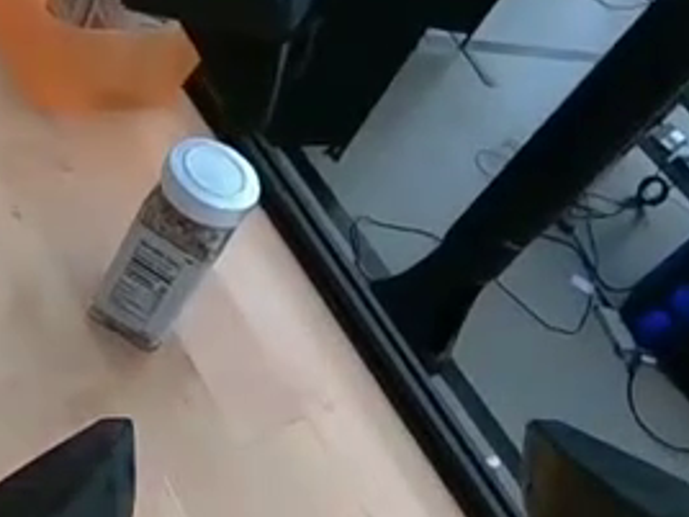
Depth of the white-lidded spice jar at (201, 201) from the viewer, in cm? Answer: Roughly 36 cm.
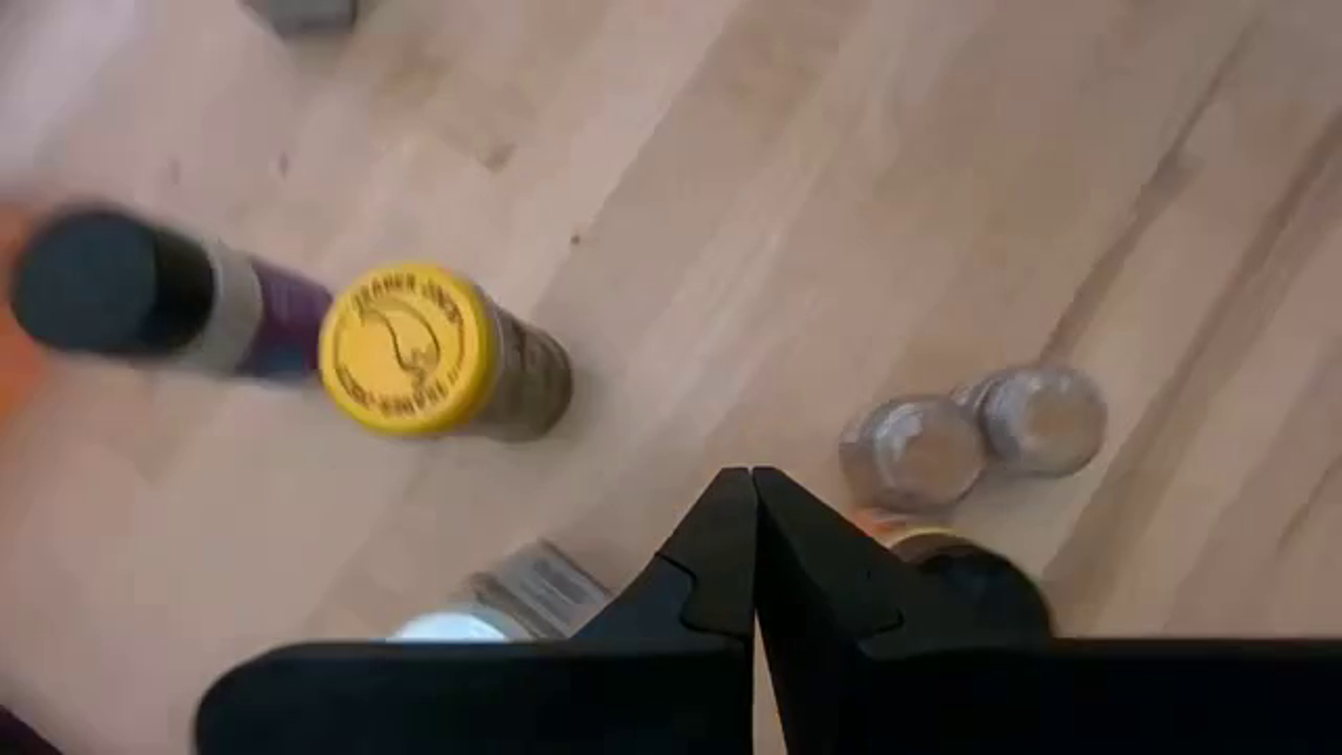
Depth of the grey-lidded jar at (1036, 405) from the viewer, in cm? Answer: Roughly 22 cm.
